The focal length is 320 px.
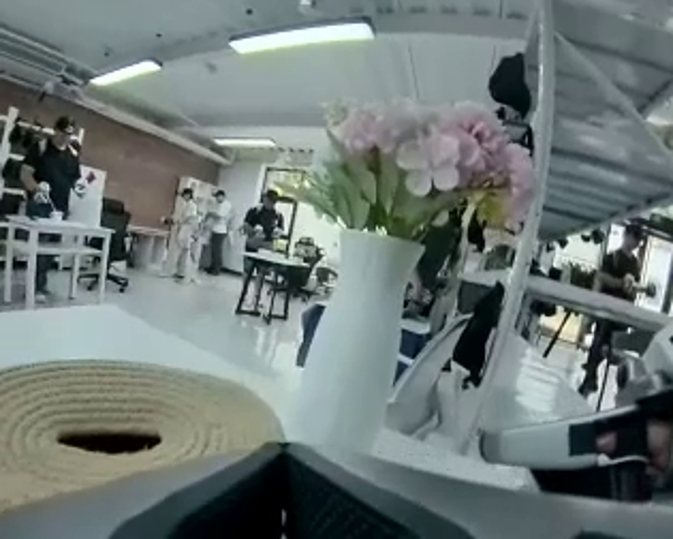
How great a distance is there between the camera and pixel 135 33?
254.8cm

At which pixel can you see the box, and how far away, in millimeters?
[107,433], 150 millimeters

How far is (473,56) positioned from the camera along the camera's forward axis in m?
2.529

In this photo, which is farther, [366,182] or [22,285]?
[22,285]

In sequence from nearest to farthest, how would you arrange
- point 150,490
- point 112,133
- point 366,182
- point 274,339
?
point 150,490
point 366,182
point 274,339
point 112,133

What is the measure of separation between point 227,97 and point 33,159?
8.841ft

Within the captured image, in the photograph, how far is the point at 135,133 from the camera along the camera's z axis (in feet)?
13.723

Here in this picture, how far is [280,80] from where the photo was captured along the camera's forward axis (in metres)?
3.457

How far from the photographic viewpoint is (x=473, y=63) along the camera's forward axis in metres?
2.625

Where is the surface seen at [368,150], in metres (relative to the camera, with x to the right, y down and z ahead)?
(0.026, -0.090, 0.240)

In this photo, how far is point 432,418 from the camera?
1254 mm

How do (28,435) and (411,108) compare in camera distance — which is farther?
(411,108)

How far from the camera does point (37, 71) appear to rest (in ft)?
8.407

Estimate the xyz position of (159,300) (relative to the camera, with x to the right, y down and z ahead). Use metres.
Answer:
(-2.034, 0.352, 3.339)

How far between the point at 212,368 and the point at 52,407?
329 millimetres

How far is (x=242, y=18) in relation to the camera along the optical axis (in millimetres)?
2415

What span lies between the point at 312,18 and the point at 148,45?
1.951 m

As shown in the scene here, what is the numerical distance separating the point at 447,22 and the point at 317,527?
9.464 ft
